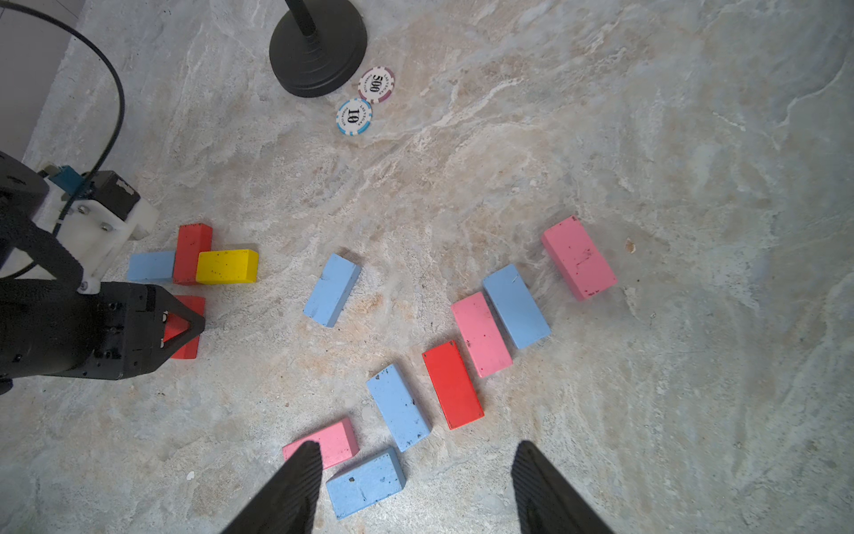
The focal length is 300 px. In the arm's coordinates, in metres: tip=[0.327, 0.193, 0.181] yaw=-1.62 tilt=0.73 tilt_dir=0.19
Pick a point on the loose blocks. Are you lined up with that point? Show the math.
Loose blocks: at (453, 384)
Spot straight below the gripper: (456, 397)
Offset right in the image ≈ -0.002 m
Offset up in the image ≈ 0.009 m
Image right, in the arm's axes = (cos(yaw), sin(yaw)) = (cos(-1.62), sin(-1.62)) = (-0.049, -0.999)
Image up, in the arm's axes = (-sin(yaw), cos(yaw)) = (0.999, -0.049)
Move = offset right × image right + offset up × image up = -0.002 × (-0.049, -0.999) + 0.009 × (0.999, -0.049) = (0.009, 0.002) m
Goal = tip + move = (0.327, 0.193) + (0.009, 0.002) = (0.336, 0.195) m
Length of the move = √(0.009² + 0.002²) = 0.009 m
Lined up (within 0.02 m)? 0.009 < 0.02, so yes
